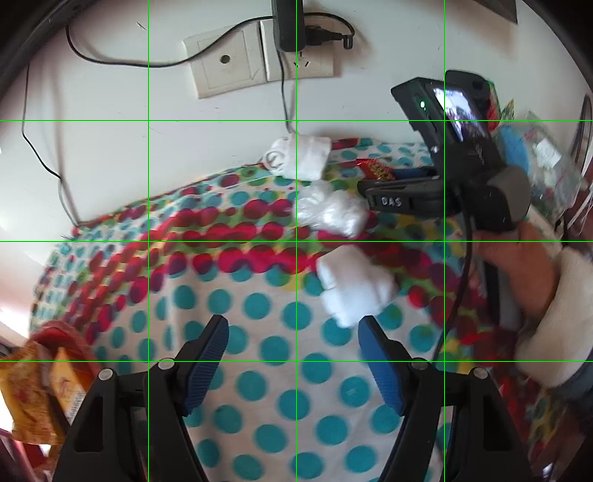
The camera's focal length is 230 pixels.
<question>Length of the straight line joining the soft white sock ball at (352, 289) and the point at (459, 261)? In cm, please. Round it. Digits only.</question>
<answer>14</answer>
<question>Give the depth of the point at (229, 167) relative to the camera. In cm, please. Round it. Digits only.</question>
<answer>30</answer>
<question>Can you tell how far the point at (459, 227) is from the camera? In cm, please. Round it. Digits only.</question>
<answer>22</answer>
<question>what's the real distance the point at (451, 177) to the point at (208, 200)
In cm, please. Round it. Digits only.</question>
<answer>26</answer>
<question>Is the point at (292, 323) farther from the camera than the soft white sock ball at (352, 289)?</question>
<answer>yep</answer>
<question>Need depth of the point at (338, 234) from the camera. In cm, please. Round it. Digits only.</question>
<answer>22</answer>
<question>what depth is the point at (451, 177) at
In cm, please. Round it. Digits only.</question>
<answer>11</answer>
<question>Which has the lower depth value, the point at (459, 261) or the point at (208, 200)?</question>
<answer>point at (459, 261)</answer>
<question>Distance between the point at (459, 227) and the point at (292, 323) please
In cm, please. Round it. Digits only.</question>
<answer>22</answer>
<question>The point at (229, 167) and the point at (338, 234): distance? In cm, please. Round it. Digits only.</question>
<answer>19</answer>
